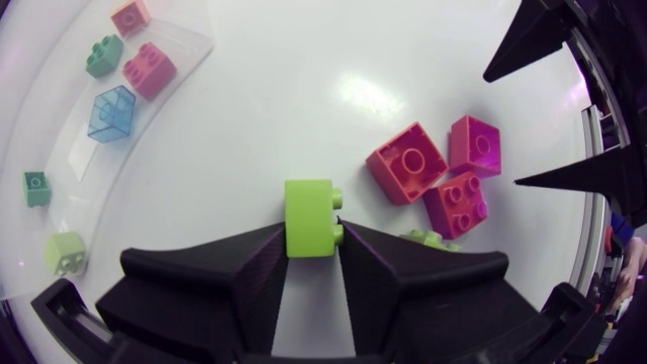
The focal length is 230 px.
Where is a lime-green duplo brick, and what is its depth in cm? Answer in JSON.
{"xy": [313, 233], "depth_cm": 8.8}
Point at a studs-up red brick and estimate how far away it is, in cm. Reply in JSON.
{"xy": [455, 203], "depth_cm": 10.5}
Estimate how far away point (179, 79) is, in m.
0.134
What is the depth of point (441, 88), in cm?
14.5
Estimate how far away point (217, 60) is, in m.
0.141
